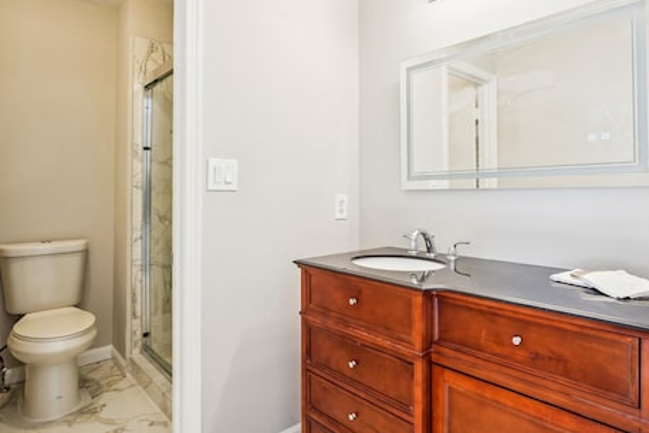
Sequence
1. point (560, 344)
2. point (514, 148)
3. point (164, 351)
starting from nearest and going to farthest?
point (560, 344), point (514, 148), point (164, 351)

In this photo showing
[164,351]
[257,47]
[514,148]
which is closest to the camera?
[514,148]

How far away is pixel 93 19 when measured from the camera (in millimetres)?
2720

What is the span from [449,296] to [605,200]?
0.61 meters

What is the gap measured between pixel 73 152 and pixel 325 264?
6.89 ft

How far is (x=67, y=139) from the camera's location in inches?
106

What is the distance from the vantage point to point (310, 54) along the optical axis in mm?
1858

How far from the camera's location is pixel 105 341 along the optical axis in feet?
9.51

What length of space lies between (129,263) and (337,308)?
172cm

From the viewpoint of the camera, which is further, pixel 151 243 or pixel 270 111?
pixel 151 243

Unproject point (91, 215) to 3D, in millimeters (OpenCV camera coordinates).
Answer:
(-1489, -21, 2791)

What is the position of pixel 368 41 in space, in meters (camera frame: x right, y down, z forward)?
(0.23, -0.88, 1.98)

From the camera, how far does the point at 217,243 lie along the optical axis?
1.63 metres

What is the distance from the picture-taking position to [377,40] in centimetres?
193

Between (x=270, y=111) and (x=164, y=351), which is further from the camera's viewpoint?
(x=164, y=351)

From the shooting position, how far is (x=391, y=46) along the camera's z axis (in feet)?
6.12

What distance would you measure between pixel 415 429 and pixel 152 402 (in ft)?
5.54

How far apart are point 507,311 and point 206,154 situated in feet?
3.87

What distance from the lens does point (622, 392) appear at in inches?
31.3

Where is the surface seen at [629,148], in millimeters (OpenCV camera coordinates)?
(925, -206, 1128)

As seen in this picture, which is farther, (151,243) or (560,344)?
(151,243)

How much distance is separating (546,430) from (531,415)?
4 cm

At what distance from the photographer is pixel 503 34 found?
1.41m
